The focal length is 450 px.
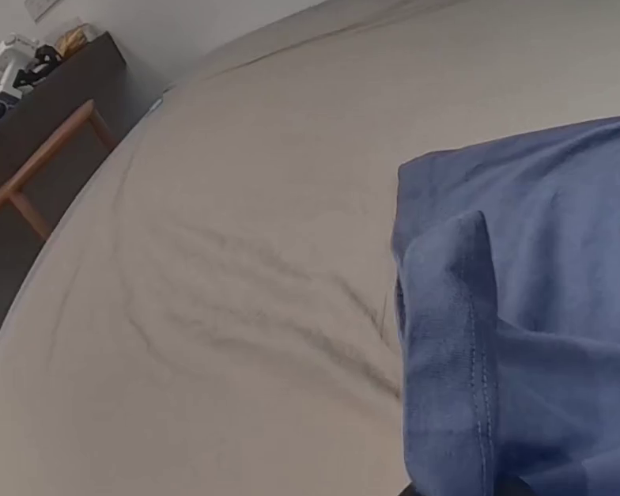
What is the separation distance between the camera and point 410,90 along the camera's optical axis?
55.6 centimetres

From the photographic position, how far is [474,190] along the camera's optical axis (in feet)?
1.139

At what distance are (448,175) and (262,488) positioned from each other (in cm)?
29.5

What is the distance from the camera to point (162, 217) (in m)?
0.612

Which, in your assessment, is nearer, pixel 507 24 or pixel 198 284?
pixel 198 284

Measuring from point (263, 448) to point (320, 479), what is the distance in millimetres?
52

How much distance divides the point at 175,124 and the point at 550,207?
0.810m

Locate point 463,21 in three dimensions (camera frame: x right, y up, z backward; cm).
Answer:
(23.4, 39.6, -68.4)

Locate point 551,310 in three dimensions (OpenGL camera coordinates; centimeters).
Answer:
(13.5, -3.5, -22.5)

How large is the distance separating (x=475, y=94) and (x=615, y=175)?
242 millimetres

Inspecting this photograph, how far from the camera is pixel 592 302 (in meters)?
0.214

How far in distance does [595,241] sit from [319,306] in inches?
8.23

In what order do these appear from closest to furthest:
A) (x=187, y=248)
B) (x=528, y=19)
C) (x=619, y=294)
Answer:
(x=619, y=294) < (x=187, y=248) < (x=528, y=19)

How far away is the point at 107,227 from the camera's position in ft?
2.297

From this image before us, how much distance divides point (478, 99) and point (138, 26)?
1.287m

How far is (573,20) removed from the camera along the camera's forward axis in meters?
0.545

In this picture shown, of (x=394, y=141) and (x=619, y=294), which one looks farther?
(x=394, y=141)

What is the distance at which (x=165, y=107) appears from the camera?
42.61 inches

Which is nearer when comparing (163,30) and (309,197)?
(309,197)

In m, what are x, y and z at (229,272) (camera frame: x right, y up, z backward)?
(-0.080, -0.023, -0.445)

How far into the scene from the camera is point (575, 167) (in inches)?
11.97

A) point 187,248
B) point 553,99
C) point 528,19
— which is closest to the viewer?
point 553,99

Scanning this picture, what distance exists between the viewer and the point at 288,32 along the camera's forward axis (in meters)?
1.074
